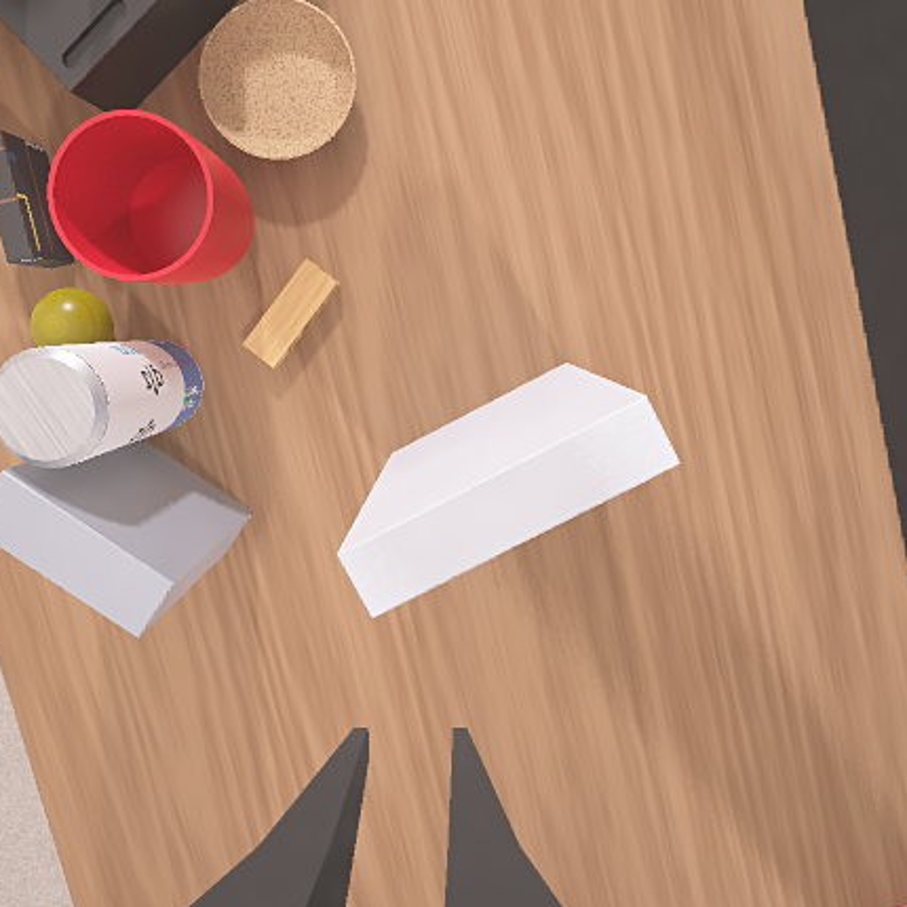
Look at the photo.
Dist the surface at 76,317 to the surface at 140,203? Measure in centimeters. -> 7.6
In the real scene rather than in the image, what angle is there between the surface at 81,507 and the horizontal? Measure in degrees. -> 89
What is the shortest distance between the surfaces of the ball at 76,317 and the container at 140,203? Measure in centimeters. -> 2.9
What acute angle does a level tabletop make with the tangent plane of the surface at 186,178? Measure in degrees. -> 0
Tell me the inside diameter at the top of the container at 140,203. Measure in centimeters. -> 7.4
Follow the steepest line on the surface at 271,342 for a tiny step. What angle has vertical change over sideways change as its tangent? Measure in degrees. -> 1
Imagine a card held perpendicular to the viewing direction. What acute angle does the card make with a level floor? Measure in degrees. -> 10
